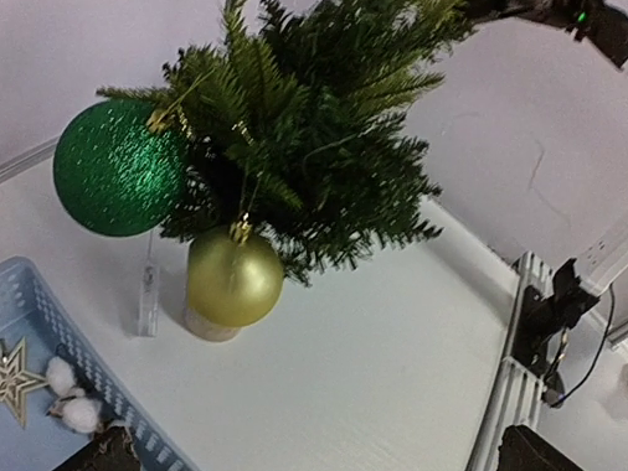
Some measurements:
1. Which is nearest the camera out of the spot at pixel [260, 176] and the wooden star @ [9, 378]?
The spot at pixel [260, 176].
2. What is the distance between the camera and the spot at pixel [191, 402]?
~40.3 centimetres.
3. How far away from the viewer does the spot at pixel [399, 448] sit?
~46.0 centimetres.
4. When you look at this photo, can you tell me which of the two, the spot at pixel [24, 262] or the spot at pixel [174, 288], is positioned farther away from the camera that took it?
The spot at pixel [174, 288].
5. Guess how far the spot at pixel [462, 72] is from the lens.
~70.8 centimetres.
6. Camera-to-spot at pixel [230, 189] range?
~23.3 centimetres.
7. what is distance between the spot at pixel [260, 176] and the wooden star @ [9, 378]
~34.2 centimetres.
8. Find the real distance, not the image one, between the spot at pixel [399, 448] and the spot at pixel [24, 262].
~45.6 centimetres.
